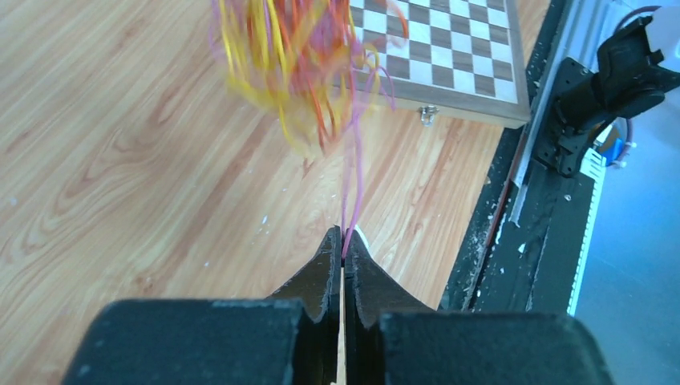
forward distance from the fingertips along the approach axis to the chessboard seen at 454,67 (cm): 33
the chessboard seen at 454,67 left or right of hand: right
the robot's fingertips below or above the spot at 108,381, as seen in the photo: above
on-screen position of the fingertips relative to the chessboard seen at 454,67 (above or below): below
